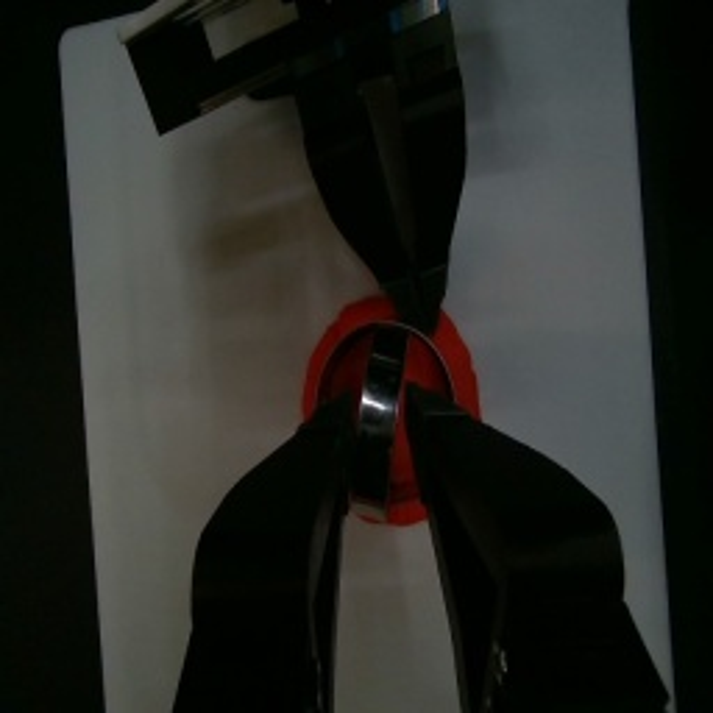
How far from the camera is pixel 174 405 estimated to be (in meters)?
0.212

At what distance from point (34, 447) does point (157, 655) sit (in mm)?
102

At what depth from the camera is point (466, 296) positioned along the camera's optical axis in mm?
192

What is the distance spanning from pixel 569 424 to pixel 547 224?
0.214ft

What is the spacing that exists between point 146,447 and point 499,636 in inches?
7.44

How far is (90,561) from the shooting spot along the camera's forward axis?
0.718 ft

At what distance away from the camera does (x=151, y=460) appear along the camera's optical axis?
21.4 cm

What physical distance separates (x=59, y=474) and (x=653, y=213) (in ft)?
0.962

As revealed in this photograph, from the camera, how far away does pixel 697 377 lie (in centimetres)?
17.8

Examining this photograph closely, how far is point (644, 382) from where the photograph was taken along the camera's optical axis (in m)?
0.181

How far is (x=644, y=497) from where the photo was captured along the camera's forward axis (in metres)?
0.181

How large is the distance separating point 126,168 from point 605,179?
0.730 ft

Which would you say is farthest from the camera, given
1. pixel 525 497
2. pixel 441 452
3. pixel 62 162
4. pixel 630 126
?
pixel 62 162

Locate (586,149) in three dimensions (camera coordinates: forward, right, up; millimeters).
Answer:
(184, 99, 67)

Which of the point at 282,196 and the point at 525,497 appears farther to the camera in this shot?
the point at 282,196

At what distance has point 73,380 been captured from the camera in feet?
0.721

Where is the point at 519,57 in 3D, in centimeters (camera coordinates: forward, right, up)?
(18.8, 7.2, 9.8)

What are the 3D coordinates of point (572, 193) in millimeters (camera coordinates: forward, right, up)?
(185, 93, 53)

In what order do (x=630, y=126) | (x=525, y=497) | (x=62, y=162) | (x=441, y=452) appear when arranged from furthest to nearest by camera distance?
(x=62, y=162) → (x=630, y=126) → (x=441, y=452) → (x=525, y=497)

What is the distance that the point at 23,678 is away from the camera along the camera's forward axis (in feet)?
0.737

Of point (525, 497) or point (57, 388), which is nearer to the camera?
point (525, 497)

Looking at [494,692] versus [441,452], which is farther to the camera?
[441,452]

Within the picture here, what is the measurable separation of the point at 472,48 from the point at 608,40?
5.6cm
